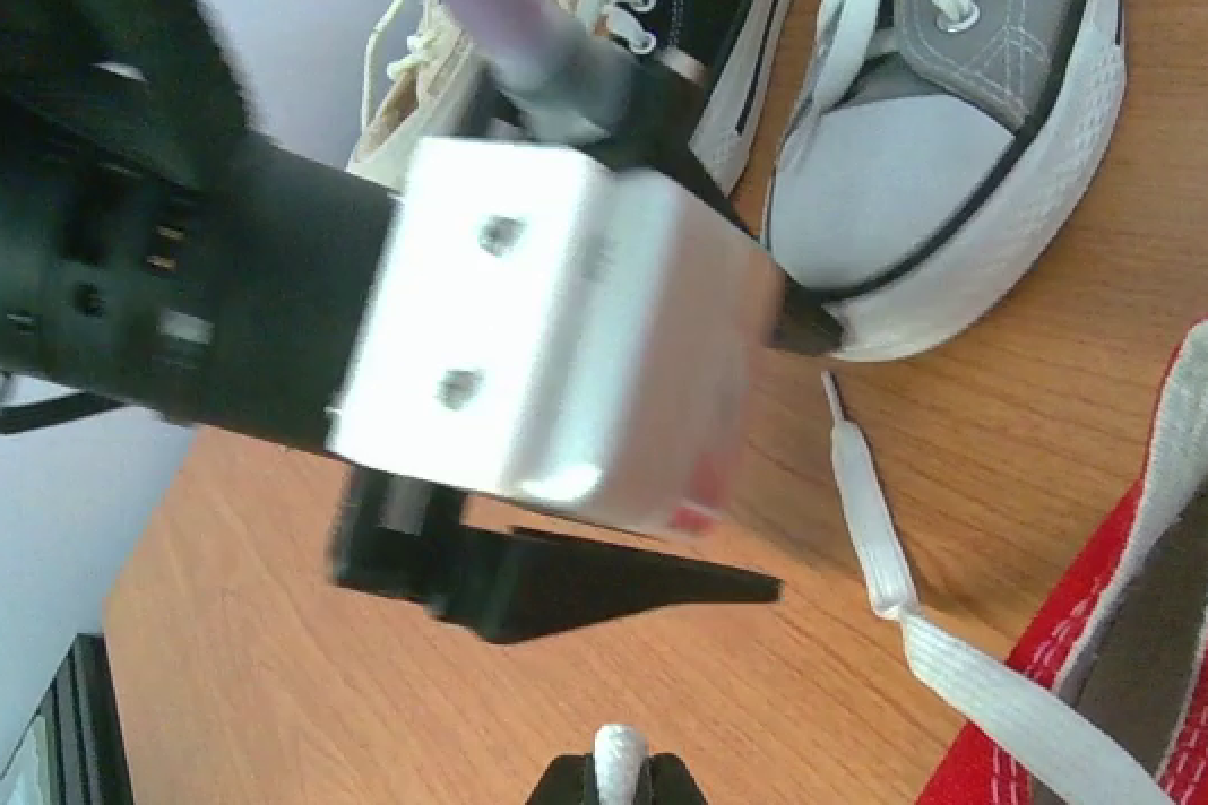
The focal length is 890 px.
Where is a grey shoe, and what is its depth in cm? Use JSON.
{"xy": [944, 150], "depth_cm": 20.0}
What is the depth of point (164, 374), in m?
0.158
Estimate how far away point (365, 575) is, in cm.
15.6
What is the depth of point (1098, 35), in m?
0.205
